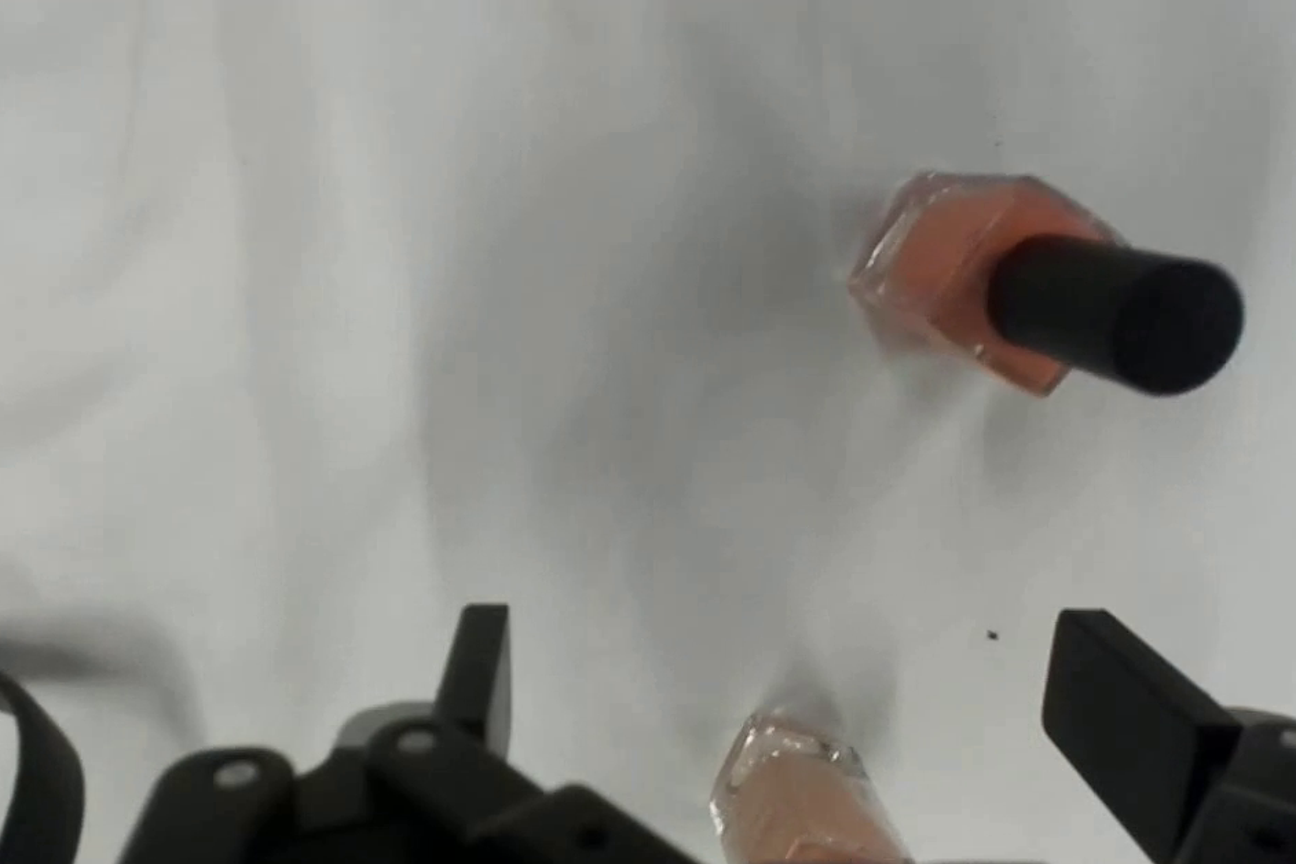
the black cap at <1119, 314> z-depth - 127 mm
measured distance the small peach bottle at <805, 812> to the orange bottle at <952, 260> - 110 mm
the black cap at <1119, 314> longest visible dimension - 37 mm
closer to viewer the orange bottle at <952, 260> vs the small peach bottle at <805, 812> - the orange bottle
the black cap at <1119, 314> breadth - 17 mm
